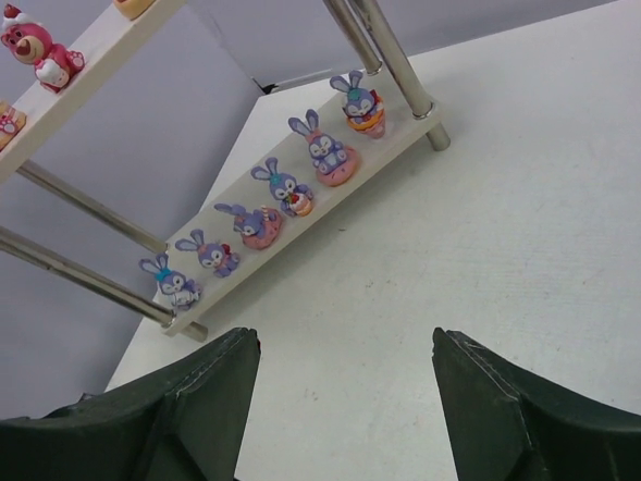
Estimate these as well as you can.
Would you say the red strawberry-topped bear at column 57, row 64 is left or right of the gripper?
left
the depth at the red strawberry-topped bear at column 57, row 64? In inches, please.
14.9 in
